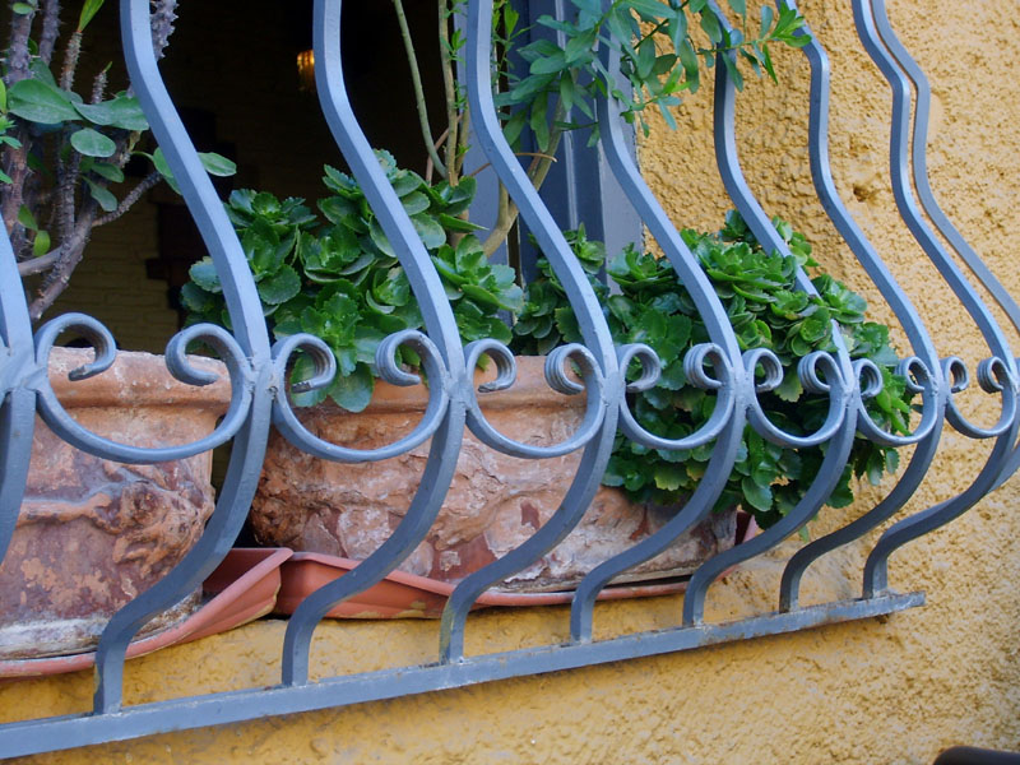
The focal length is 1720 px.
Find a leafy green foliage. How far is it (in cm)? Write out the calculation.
Location: (756, 328)
Opposite edges: (542, 278), (894, 450)
Span in pixels = sqrt((894 - 542)^2 + (450 - 278)^2) = 392 px
Real span: about 36.2 cm
Distance from the camera = focal length * real span / span in pixels = 1720 * 36.2 / 392 = 158.8 cm
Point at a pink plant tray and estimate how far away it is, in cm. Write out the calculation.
Location: (415, 590)
Opposite edges: (281, 587), (682, 590)
Span in pixels = sqrt((682 - 281)^2 + (590 - 587)^2) = 401 px
Real span: about 33.1 cm
Distance from the camera = focal length * real span / span in pixels = 1720 * 33.1 / 401 = 142.0 cm
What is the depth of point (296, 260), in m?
1.47
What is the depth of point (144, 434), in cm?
128.8
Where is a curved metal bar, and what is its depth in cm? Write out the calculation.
Location: (692, 366)
Opposite edges: (590, 636), (616, 50)
Span in pixels = sqrt((616 - 590)^2 + (636 - 50)^2) = 587 px
Real span: about 50.5 cm
Distance from the camera = focal length * real span / span in pixels = 1720 * 50.5 / 587 = 148.0 cm
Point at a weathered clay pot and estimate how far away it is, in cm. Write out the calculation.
Location: (471, 499)
Opposite edges: (264, 472), (735, 525)
Span in pixels = sqrt((735 - 264)^2 + (525 - 472)^2) = 474 px
Real span: about 40.7 cm
Distance from the camera = focal length * real span / span in pixels = 1720 * 40.7 / 474 = 147.7 cm
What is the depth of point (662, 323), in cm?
153.7
